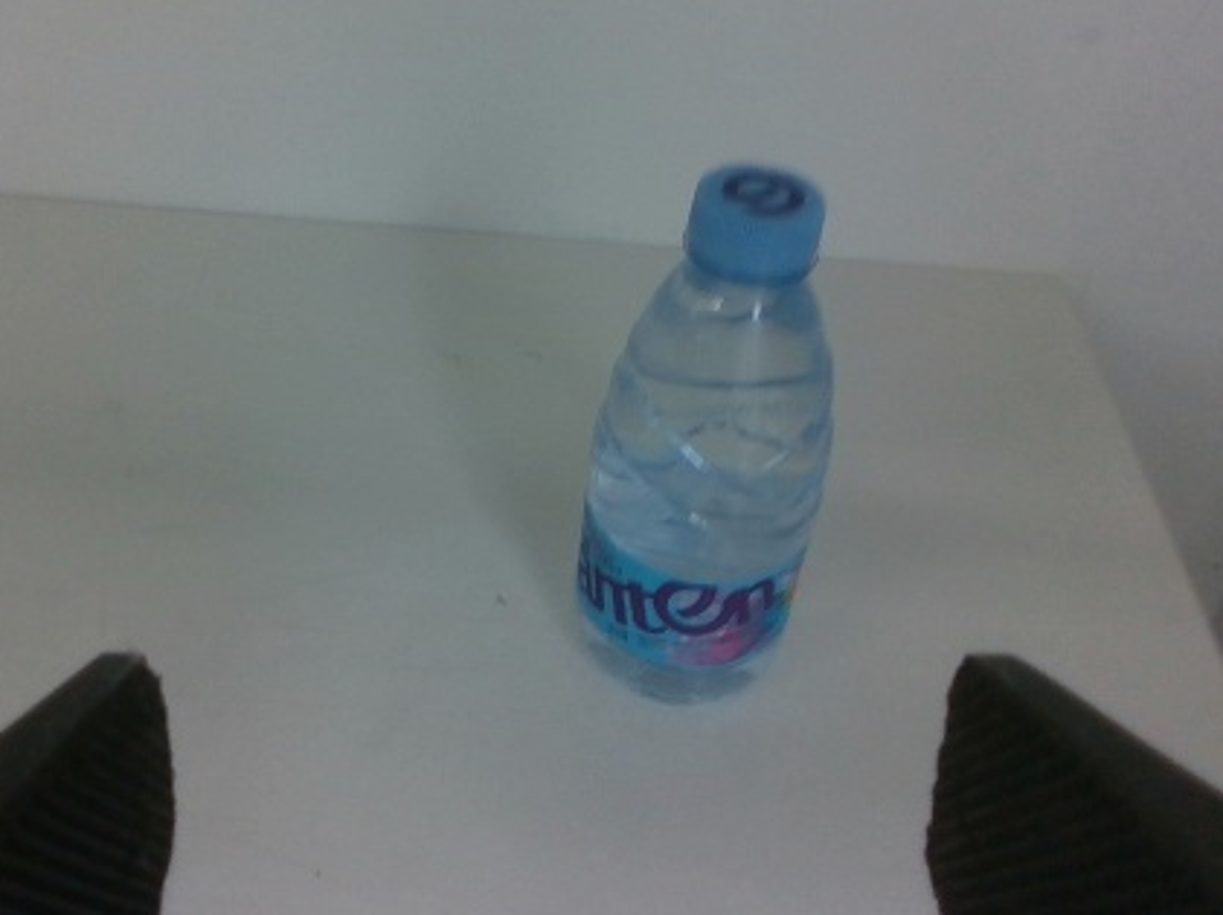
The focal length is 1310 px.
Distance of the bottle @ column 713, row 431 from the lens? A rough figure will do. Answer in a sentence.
The bottle @ column 713, row 431 has a depth from the camera of 0.32 m.
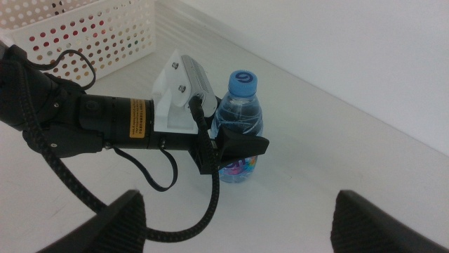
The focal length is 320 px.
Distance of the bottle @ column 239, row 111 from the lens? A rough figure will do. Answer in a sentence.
The bottle @ column 239, row 111 has a depth from the camera of 0.34 m.
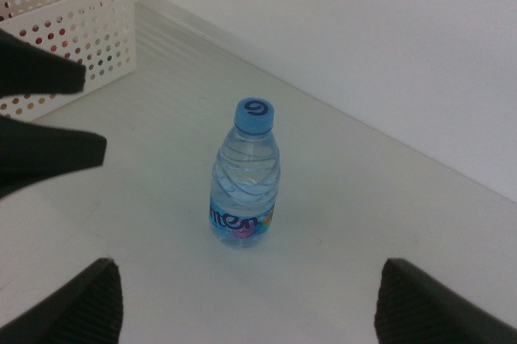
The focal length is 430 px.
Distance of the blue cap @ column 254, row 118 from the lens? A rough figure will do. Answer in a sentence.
The blue cap @ column 254, row 118 has a depth from the camera of 0.33 m.
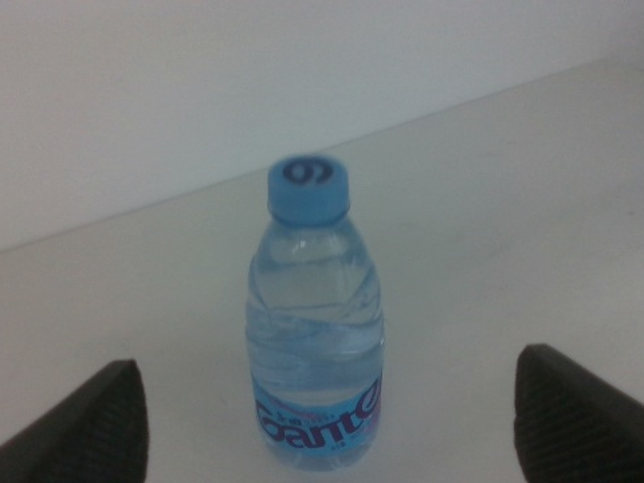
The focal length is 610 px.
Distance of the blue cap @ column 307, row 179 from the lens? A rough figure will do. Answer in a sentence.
The blue cap @ column 307, row 179 has a depth from the camera of 0.21 m.
